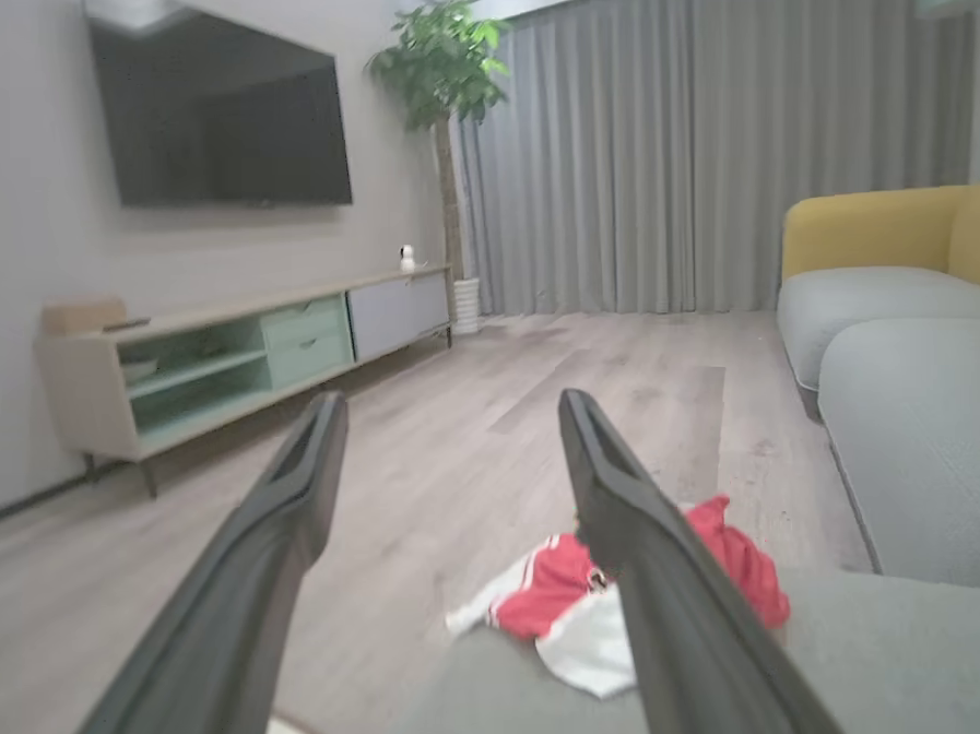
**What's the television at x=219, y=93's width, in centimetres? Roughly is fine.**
71 cm

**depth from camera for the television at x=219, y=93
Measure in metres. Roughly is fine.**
2.02 m

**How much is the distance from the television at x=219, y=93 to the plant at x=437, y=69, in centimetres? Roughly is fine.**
150 cm

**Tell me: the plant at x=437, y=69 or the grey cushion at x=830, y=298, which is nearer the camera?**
the grey cushion

